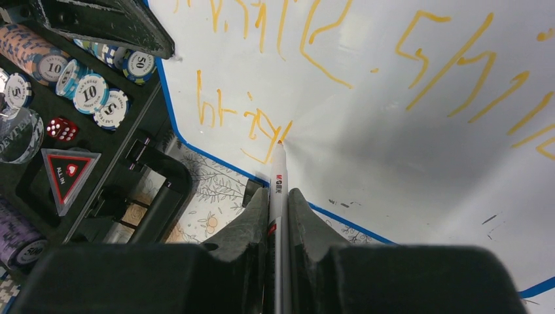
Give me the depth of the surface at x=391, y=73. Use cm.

It's 12.7 centimeters away.

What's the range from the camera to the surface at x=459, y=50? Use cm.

10.8 centimeters, roughly.

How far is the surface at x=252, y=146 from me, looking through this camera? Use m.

Around 0.218 meters.

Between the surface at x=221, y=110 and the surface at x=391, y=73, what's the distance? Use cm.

Somewhere around 12.4 centimeters.

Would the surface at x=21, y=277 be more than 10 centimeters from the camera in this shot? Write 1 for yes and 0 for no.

1

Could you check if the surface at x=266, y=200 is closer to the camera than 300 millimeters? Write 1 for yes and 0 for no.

1

